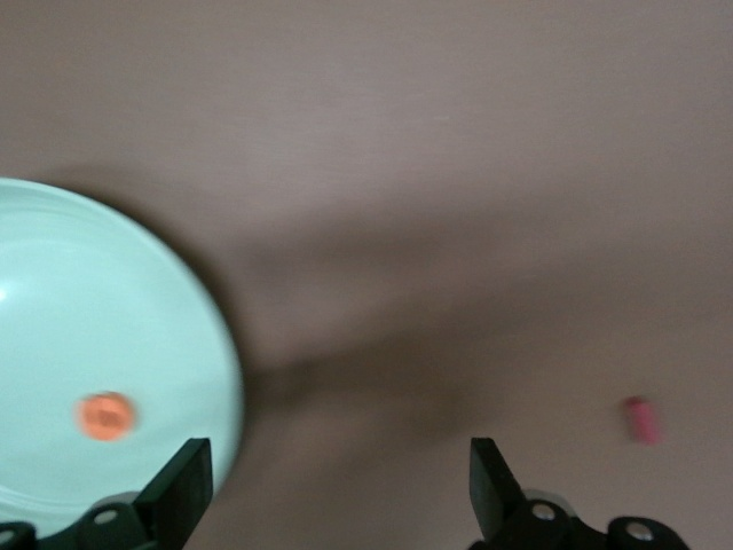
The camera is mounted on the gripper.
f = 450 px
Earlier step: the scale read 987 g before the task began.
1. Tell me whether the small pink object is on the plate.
No, the pink object is not on the plate.
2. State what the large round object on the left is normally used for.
Holding or serving food.
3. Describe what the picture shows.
A pale turquoise plate with a small round orange object on it sits at the left of a plain brownish-grey surface, with a small pink object at the right and two black gripper fingers at the bottom edge.
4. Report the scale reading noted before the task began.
The scale read 987 g.
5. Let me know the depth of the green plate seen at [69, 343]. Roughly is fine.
It's about 22 cm away.
